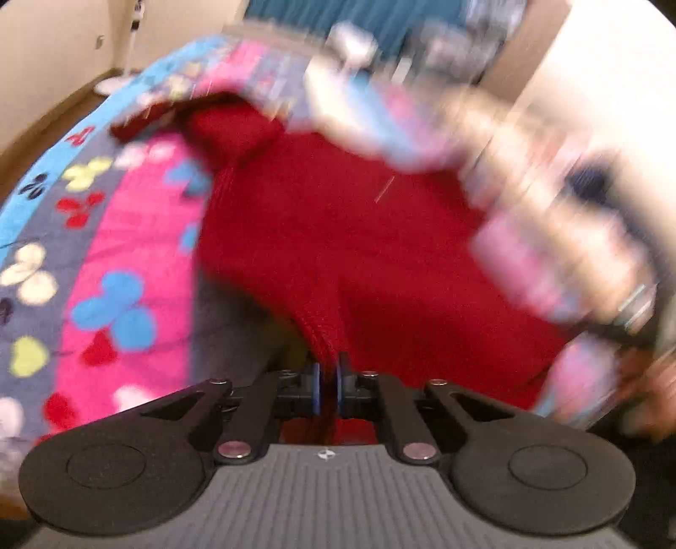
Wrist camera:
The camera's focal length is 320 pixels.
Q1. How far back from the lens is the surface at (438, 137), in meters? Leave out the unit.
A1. 1.158

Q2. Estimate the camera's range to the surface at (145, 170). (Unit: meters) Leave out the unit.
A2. 0.324

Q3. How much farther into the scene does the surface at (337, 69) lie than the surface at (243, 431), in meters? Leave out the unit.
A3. 1.310

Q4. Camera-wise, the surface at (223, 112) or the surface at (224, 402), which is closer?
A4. surface at (224, 402)

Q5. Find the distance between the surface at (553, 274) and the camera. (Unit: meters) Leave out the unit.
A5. 0.702

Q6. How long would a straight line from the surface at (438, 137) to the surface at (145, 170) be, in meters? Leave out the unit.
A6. 1.172

